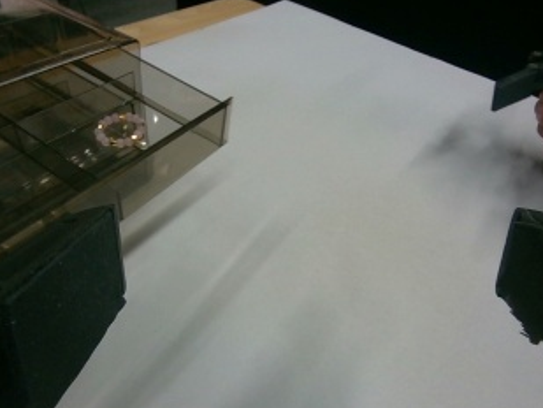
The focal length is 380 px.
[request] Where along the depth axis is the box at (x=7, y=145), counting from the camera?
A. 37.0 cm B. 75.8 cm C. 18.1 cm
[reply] C
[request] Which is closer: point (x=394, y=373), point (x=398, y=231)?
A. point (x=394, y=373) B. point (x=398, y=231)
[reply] A
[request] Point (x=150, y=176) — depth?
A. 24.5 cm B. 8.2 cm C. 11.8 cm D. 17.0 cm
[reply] D
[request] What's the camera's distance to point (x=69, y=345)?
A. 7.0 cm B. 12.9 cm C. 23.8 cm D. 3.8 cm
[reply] A
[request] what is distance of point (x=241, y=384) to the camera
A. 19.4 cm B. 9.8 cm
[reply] A
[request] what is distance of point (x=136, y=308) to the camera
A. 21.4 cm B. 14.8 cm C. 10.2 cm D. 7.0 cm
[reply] A
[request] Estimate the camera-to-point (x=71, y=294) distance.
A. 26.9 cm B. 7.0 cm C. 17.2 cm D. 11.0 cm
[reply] B
